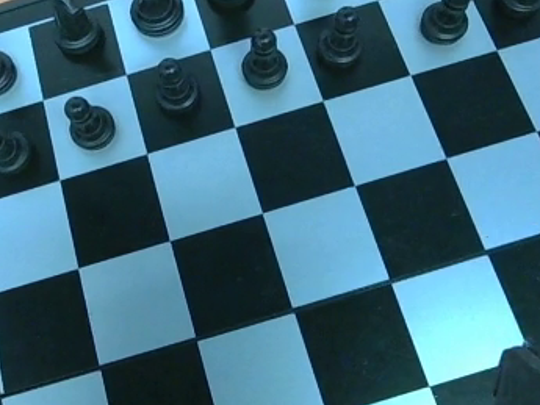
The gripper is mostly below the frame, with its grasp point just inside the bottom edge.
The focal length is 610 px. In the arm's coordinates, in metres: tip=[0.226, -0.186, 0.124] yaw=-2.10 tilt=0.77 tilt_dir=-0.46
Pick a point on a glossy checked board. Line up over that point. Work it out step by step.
Glossy checked board: at (235, 319)
Where the gripper would land: (234, 380)
Error right in the image: about 0.001 m
Error up in the image: about 0.018 m
Image right, in the arm's axes = (cos(yaw), sin(yaw)) = (cos(-2.10), sin(-2.10)) = (-0.505, -0.863)
Image up, in the arm's axes = (-sin(yaw), cos(yaw)) = (0.863, -0.505)
Move = error right * image right + error up * image up = 0.001 * (-0.505, -0.863) + 0.018 * (0.863, -0.505) = (0.015, -0.010) m
Target = tip + move = (0.226, -0.186) + (0.015, -0.010) = (0.241, -0.196) m
Length of the move = sqrt(0.015^2 + (-0.010)^2) = 0.018 m
Lined up to begin with (within 0.02 m)? 0.018 < 0.02, so yes
